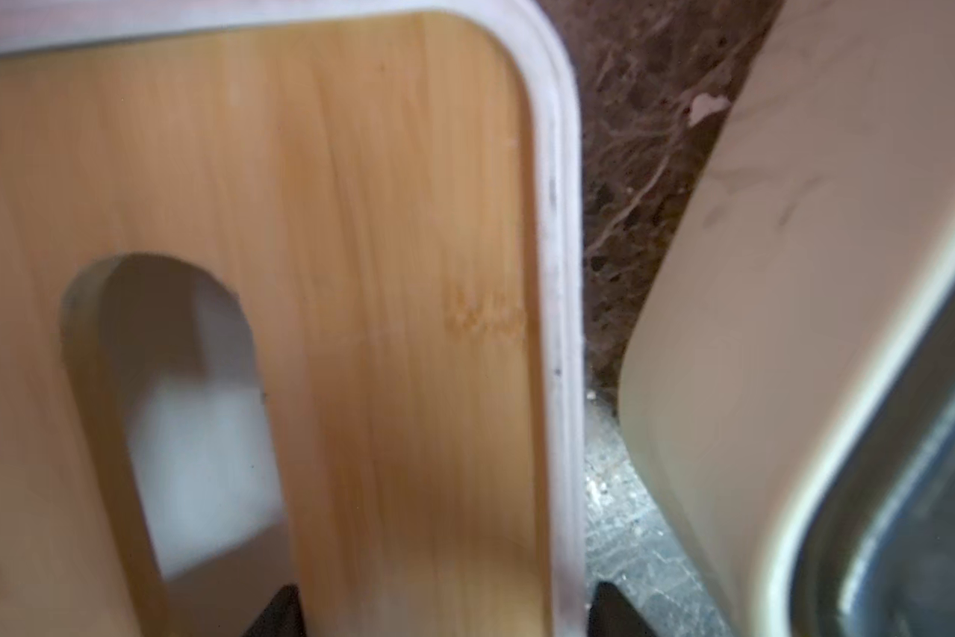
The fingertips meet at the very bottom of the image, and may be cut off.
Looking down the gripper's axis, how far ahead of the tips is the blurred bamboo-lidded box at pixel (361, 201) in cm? 0.6cm
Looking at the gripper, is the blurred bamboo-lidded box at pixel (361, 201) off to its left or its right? Left
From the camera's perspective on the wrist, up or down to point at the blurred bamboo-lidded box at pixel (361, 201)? Up
